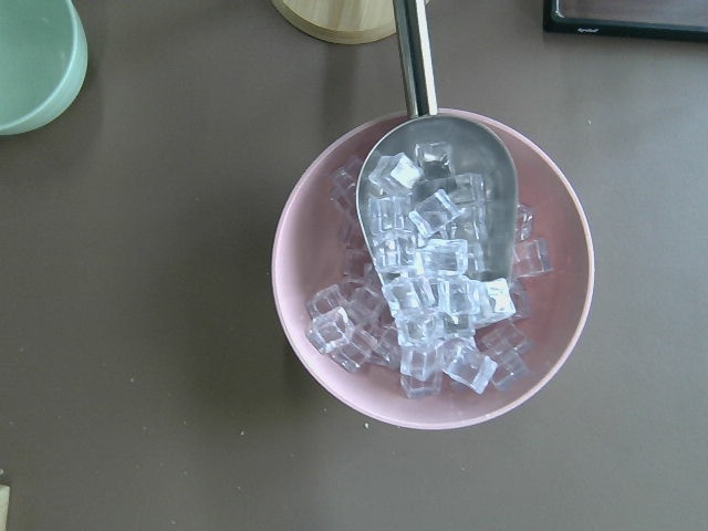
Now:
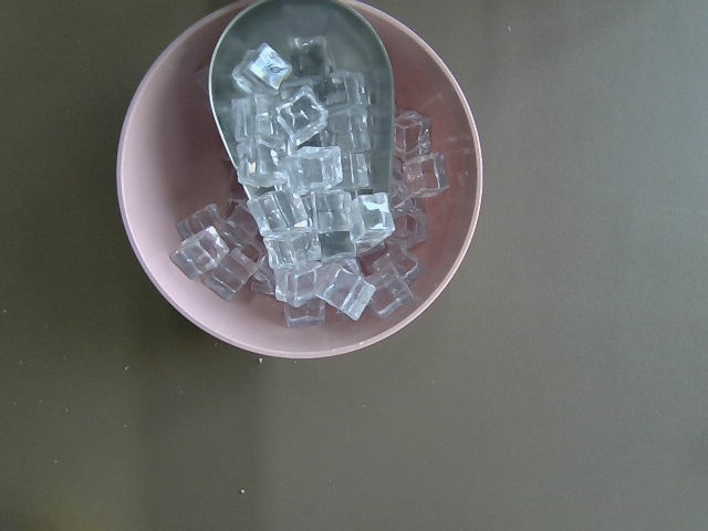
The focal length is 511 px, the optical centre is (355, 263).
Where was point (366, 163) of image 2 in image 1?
[483, 249]
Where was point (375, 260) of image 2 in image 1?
[484, 335]
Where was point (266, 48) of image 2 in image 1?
[403, 156]
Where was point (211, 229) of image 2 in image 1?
[340, 309]
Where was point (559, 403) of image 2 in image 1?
[648, 467]
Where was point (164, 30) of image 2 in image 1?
[282, 126]
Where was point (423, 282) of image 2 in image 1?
[534, 357]
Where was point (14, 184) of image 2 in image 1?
[145, 262]
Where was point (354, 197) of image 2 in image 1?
[479, 284]
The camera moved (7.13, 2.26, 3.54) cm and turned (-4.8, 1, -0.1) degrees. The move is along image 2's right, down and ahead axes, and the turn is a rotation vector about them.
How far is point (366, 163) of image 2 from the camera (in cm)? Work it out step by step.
Same point in image 1: (483, 249)
Lens distortion: small
With the camera's turn undone = (483, 249) rotated by (4.8, -1, 0.1) degrees = (474, 206)
Parallax in x = 474 - 366 = 108 px
Pixels from centre = 474 - 355 = 119 px
Depth = (focal length * move right - pixels from centre * move ahead) / parallax = (511 * 7.13 - 119 * 3.54) / 108 = (3643.43 - 421.26) / 108 = 3222.17 / 108 = 29.8 cm
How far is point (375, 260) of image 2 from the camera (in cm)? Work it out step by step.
Same point in image 1: (484, 335)
Lens distortion: small
With the camera's turn undone = (484, 335) rotated by (4.8, -1, 0.1) degrees = (473, 292)
Parallax in x = 473 - 375 = 98 px
Pixels from centre = 473 - 355 = 118 px
Depth = (focal length * move right - pixels from centre * move ahead) / parallax = (511 * 7.13 - 118 * 3.54) / 98 = (3643.43 - 417.72) / 98 = 3225.71 / 98 = 32.9 cm
